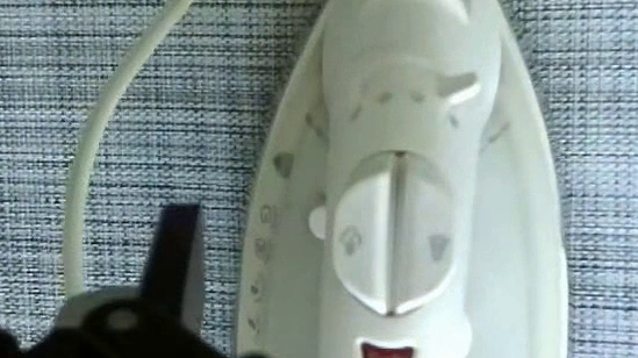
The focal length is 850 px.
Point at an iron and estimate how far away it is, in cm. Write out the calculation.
Location: (513, 224)
Opposite edges: (264, 149), (551, 149)
Span in pixels = 551 - 264 = 287 px
True span ≈ 9.0 cm
Depth = focal length · true span / span in pixels = 850 · 9.0 / 287 = 26.7 cm
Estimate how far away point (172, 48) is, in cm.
31.5
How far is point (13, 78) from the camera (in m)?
0.329
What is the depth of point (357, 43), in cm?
25.2
